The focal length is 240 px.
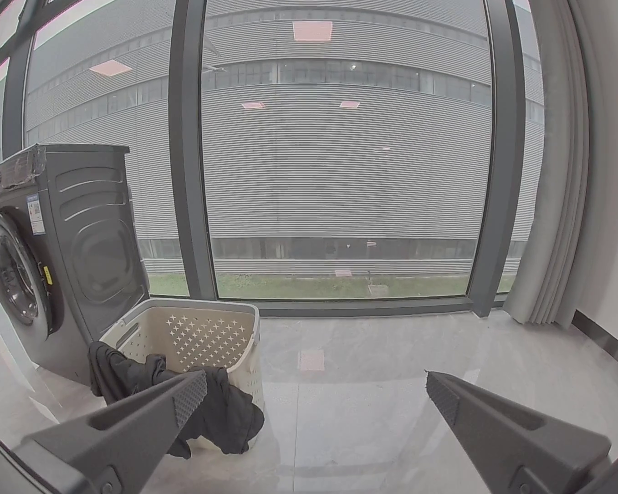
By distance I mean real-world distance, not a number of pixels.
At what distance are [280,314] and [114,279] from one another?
2.460ft

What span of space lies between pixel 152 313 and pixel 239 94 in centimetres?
91.8

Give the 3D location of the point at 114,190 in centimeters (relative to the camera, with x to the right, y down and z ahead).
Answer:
(-68.1, -20.5, 67.2)

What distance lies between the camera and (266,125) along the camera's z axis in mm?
948

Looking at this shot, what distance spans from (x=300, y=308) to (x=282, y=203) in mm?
516

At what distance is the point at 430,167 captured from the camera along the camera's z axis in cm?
100.7

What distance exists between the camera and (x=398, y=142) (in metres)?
0.97

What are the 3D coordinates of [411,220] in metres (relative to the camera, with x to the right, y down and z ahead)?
(0.493, -0.132, 1.084)

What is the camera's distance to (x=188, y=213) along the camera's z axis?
36.03 inches

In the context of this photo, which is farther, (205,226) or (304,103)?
(205,226)

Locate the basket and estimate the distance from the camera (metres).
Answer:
[192,334], 0.642 metres

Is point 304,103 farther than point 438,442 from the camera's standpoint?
Yes

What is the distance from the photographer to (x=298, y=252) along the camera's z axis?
1.13 metres

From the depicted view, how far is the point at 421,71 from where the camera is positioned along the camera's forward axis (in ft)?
2.83

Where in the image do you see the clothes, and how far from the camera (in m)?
(228,418), 0.368 m

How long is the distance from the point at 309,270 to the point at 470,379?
2.789 feet

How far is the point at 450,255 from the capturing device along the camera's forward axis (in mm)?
1142

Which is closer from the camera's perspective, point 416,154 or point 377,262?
point 416,154

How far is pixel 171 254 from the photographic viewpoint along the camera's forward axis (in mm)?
1121
